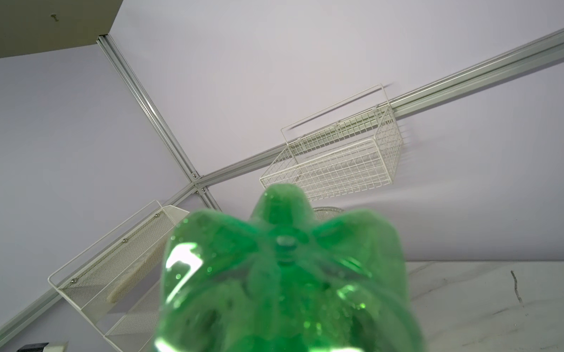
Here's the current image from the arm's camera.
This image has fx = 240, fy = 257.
Prompt: Does the gap between the lens and the surface at 281,344 exceed 10 cm?
Options: Yes | No
Response: No

Prompt: Relative to the camera, is the surface at 0,78 farther off than the surface at 551,47?
Options: No | Yes
Response: Yes

Prompt: How far is the surface at 261,43 away from the surface at 469,245?
Options: 129.1 cm | 65.4 cm
Response: 65.4 cm

Prompt: Please report the distance between the lens and the surface at 261,43.
Options: 55.0 cm | 85.2 cm | 35.5 cm | 22.9 cm
Response: 55.0 cm

